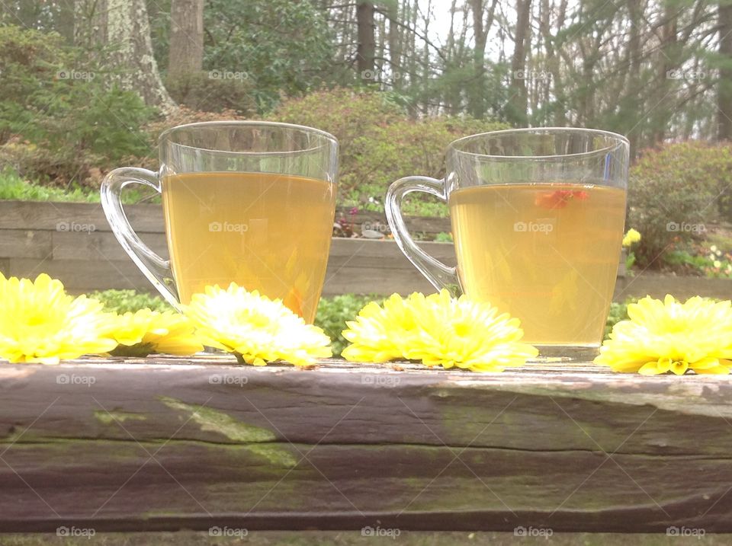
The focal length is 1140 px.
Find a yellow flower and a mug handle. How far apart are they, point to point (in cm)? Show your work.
Yellow flower: pixel (438, 333), depth ≈ 43.5 cm
Mug handle: pixel (129, 235), depth ≈ 56.2 cm
Difference across the image ≈ 15.0 cm
Depth difference = 56.2 − 43.5 = 12.7 cm
Straight-line distance = √(difference across the image² + depth difference²) = √(15.0² + 12.7²) = 19.7 cm
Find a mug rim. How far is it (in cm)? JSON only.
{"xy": [540, 130], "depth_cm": 52.8}
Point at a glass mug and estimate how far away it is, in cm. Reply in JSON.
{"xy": [531, 226], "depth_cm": 51.9}
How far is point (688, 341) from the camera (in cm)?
42.4
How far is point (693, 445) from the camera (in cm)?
40.2
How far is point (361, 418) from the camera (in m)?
0.399
